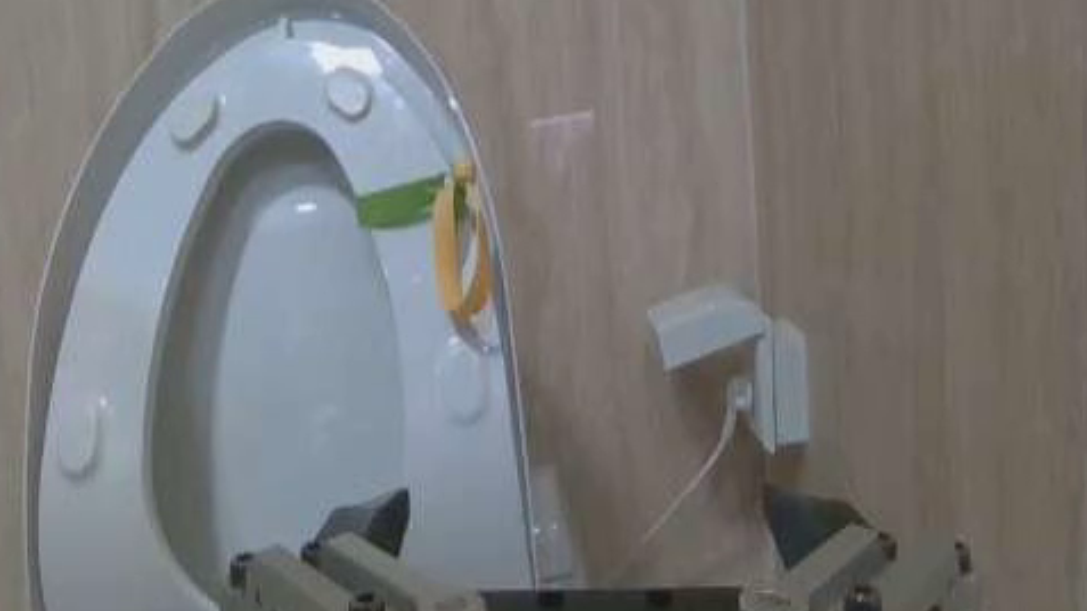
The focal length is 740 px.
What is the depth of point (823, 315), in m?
0.737
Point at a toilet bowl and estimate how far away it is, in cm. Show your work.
Position in the image: (251, 359)
Edge pixels: (31, 382), (520, 441)
Apparent size = √((520 − 31)² + (441 − 382)²) = 493 px
Physical size ≈ 38.3 cm
Depth = focal length × physical size / apparent size = 740 × 38.3 / 493 = 57.5 cm
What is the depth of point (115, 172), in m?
0.613
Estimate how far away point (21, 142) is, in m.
0.891
